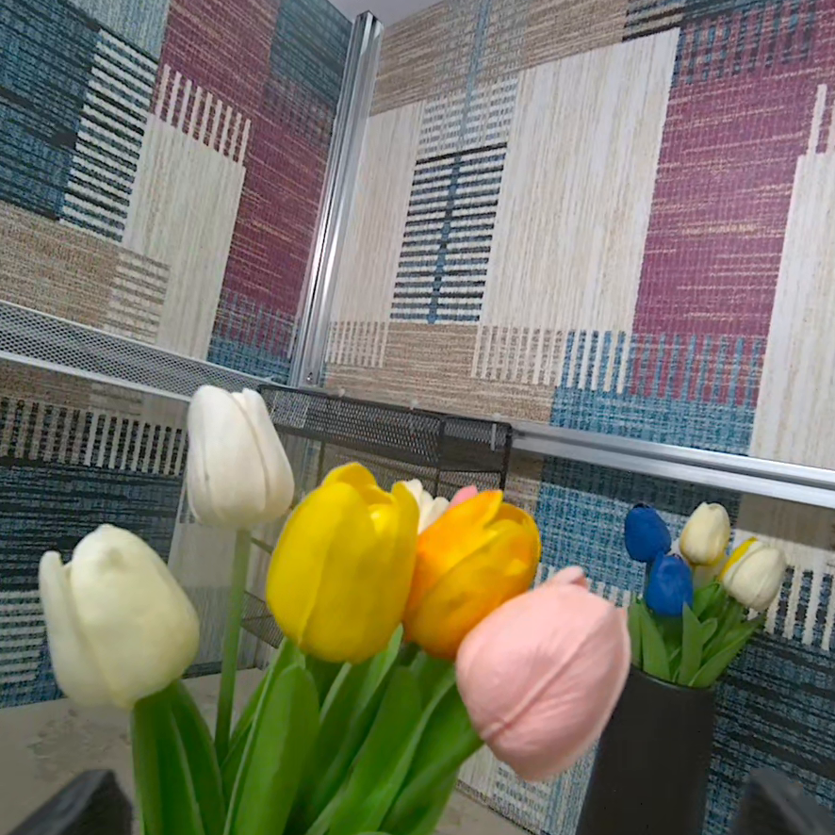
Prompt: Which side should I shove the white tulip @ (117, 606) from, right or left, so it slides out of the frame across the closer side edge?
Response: right

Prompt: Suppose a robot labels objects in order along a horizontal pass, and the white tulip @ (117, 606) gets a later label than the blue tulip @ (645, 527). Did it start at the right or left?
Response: right

